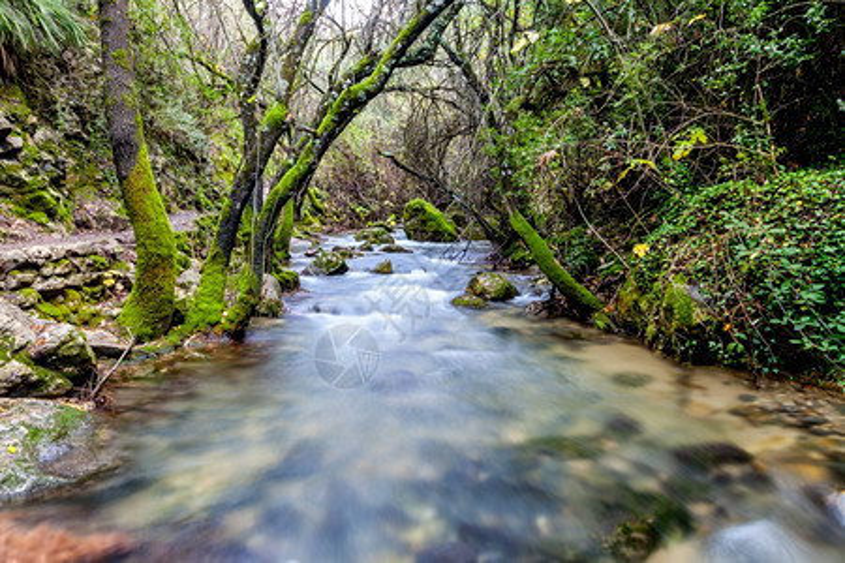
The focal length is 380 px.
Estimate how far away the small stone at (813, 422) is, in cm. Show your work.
Opposite edges: (798, 422), (828, 419)
True size ≈ 21.6 cm
Apparent size = √((828 − 798)² + (422 − 419)²) = 30 px
Depth = focal length × true size ÷ apparent size = 380 × 21.6 ÷ 30 = 273.6 cm
